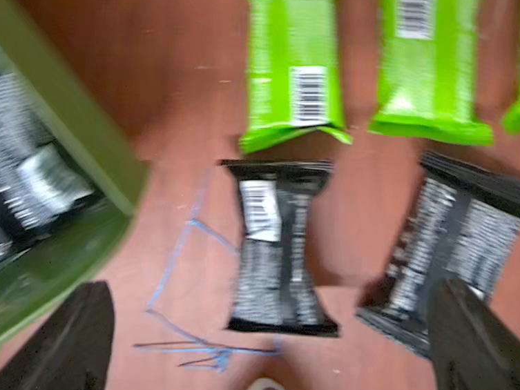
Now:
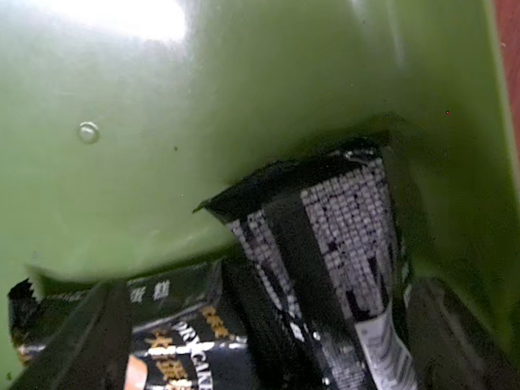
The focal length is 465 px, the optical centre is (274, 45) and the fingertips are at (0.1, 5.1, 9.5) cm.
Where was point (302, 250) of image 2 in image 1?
out of view
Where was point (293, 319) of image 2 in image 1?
out of view
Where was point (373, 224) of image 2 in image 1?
[17, 103]
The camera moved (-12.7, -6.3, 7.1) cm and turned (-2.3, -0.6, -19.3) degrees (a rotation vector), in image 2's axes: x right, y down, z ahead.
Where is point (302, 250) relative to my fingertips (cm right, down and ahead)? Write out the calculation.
Match in image 1: out of view, so can't triangulate
Depth by eye ≈ 11.8 cm
Right of the camera ≈ 0.7 cm
Down from the camera ≈ 4.9 cm
From the fingertips = (right, down, depth) - fingertips = (0.7, 4.9, 11.8) - (0.1, 5.1, 9.5) = (0.6, -0.2, 2.3) cm
Between the fingers? no
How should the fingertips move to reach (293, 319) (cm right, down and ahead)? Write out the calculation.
Match in image 1: out of view, so can't triangulate
Depth by eye ≈ 12.2 cm
Right of the camera ≈ 0.5 cm
Down from the camera ≈ 6.7 cm
From the fingertips = (right, down, depth) - fingertips = (0.5, 6.7, 12.2) - (0.1, 5.1, 9.5) = (0.4, 1.6, 2.7) cm
Between the fingers? no
